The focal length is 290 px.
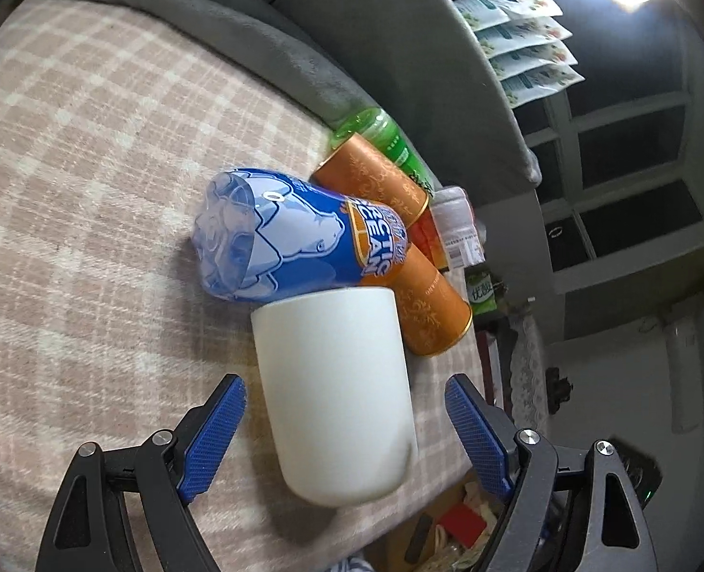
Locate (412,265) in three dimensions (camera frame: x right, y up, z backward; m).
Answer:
(0.046, 0.016, -0.221)

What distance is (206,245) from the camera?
0.396ft

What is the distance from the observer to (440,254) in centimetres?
32.5

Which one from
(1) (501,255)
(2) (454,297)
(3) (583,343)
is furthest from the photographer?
(3) (583,343)

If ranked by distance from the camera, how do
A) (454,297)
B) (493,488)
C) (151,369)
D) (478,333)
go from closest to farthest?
1. (493,488)
2. (151,369)
3. (454,297)
4. (478,333)

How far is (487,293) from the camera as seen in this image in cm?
72.7

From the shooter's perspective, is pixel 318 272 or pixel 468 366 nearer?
pixel 318 272

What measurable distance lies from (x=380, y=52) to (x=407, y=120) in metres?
0.108

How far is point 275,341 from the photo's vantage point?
0.113 meters

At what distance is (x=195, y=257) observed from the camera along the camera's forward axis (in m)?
0.139

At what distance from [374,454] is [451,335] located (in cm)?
14.6

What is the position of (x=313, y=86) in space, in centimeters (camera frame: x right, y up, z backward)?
(-3.6, 19.3, -23.3)

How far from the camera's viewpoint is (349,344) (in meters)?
0.111

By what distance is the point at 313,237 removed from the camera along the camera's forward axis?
0.403 feet

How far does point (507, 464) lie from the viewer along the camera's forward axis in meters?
0.062

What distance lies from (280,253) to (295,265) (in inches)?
0.40

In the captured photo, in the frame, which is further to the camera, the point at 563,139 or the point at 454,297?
the point at 563,139

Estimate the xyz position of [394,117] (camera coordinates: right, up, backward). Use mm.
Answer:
(55, 216, -330)

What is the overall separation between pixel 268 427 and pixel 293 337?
0.069 meters

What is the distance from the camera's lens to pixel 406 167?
0.275m

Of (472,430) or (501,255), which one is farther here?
(501,255)

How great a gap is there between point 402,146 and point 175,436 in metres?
0.288

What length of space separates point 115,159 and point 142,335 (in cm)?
9.7
